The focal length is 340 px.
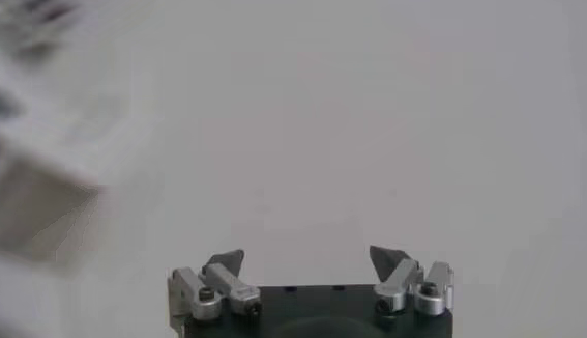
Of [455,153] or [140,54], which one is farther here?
[140,54]

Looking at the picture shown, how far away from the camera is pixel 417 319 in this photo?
0.14m

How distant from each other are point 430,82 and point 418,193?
0.14 m

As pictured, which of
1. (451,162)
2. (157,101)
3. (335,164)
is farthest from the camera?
(157,101)

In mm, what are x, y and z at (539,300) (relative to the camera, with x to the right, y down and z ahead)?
(246, 130, 329)

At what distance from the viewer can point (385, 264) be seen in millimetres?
197

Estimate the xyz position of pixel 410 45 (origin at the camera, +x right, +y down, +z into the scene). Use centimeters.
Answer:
(15.9, -16.8, 46.8)

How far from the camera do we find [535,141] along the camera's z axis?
37.3 cm

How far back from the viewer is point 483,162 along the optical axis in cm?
38.2

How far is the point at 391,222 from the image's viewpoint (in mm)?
412

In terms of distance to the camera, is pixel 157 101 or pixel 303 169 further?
pixel 157 101

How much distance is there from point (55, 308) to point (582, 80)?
80.3cm

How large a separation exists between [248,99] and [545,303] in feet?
1.52

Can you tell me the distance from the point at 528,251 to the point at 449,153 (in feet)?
0.43

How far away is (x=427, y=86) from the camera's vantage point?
437 mm

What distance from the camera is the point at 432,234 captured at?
0.38m

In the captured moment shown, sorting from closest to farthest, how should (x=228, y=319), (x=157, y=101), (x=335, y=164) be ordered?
(x=228, y=319) < (x=335, y=164) < (x=157, y=101)

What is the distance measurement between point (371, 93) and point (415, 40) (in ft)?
0.30

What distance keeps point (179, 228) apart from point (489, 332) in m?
0.44

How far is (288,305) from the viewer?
14.8 centimetres

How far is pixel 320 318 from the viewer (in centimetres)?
13.1

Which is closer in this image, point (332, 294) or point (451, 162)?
point (332, 294)

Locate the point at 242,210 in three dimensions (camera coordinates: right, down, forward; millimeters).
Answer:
(-76, 63, 514)
